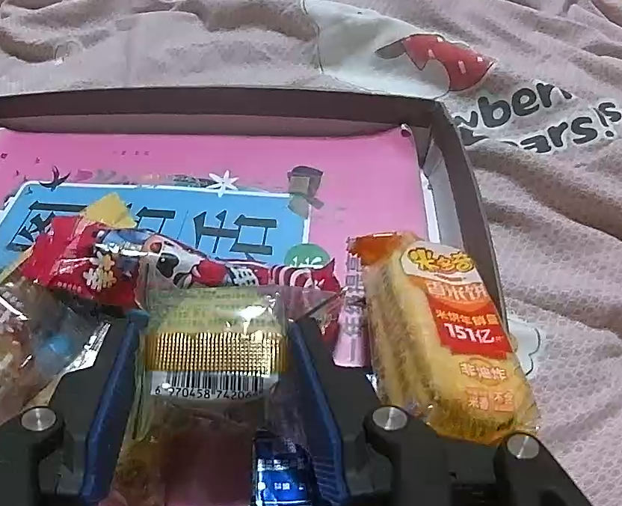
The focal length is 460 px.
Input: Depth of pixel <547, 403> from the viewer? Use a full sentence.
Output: The camera sees pixel <547, 403> at a depth of 0.156 m.
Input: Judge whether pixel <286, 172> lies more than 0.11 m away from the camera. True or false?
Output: true
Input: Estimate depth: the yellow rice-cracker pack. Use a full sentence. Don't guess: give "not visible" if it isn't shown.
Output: The estimated depth of the yellow rice-cracker pack from the camera is 0.125 m.
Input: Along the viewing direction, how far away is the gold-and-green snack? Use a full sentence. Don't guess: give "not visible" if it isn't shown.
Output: The distance from the camera to the gold-and-green snack is 0.109 m.
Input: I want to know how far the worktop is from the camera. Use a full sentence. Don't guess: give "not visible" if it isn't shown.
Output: not visible
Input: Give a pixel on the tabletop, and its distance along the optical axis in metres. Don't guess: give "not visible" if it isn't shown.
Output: not visible
